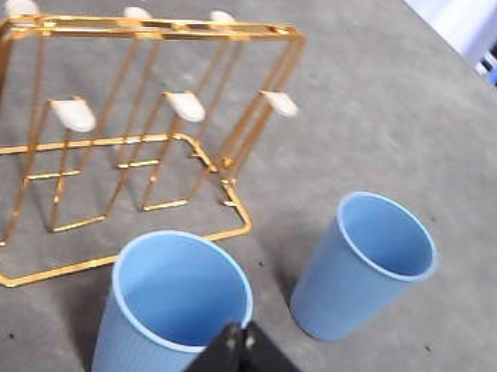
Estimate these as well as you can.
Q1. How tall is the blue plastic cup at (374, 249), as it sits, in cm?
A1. 11.1 centimeters

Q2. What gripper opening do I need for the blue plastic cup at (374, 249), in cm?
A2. 6.6 centimeters

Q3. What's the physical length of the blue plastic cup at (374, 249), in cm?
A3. 12.2 centimeters

